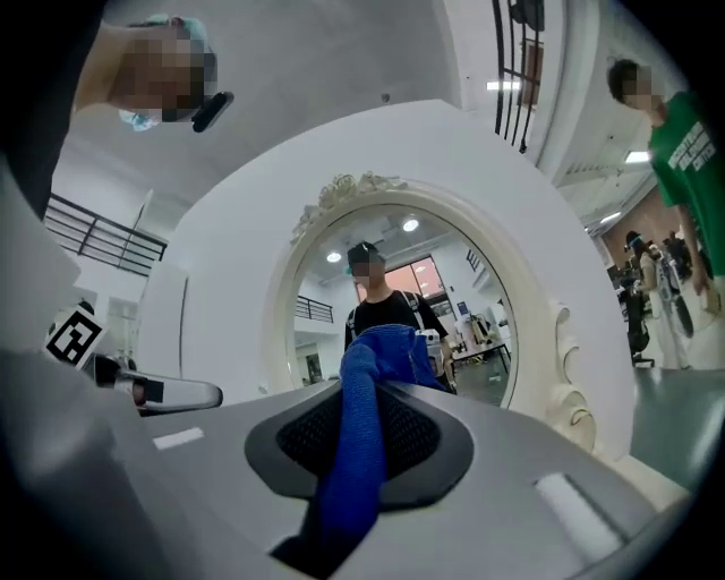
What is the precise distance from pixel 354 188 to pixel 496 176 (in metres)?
0.334

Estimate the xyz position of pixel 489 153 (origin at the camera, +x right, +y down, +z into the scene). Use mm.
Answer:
(330, -363, 306)

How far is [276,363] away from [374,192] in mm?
439

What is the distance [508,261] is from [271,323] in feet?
1.577

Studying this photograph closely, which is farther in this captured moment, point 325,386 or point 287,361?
point 287,361

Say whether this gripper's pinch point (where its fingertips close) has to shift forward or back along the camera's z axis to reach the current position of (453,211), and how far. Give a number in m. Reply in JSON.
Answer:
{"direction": "forward", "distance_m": 0.163}

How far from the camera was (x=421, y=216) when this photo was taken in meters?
0.341

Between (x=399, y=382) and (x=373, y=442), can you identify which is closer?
(x=373, y=442)

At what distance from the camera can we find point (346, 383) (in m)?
0.094

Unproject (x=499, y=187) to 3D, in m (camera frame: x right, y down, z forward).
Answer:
(0.295, -0.229, 0.275)

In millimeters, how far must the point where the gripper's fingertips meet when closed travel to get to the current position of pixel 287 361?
327

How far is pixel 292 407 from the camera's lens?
6.3 centimetres

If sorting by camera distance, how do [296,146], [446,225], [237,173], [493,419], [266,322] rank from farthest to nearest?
1. [237,173]
2. [296,146]
3. [266,322]
4. [446,225]
5. [493,419]

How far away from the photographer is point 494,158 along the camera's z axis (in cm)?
29.9

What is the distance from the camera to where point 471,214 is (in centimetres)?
25.2

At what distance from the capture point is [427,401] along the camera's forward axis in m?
0.071

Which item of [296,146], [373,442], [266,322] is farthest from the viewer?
[296,146]

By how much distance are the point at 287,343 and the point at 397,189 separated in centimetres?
43.0

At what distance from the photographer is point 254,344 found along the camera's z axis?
0.402m

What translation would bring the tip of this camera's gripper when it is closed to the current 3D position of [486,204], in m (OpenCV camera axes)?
(0.253, -0.230, 0.166)

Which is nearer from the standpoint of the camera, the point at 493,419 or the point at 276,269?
the point at 493,419

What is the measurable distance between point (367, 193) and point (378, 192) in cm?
2.7

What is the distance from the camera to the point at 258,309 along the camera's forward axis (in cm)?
42.2

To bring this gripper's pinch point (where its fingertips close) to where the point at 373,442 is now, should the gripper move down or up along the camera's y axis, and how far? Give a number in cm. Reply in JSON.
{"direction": "down", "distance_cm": 2.1}

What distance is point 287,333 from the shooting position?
396 mm

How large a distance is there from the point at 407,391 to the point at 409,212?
363 millimetres

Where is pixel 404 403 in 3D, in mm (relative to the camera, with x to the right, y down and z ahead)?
(20, 52, 72)
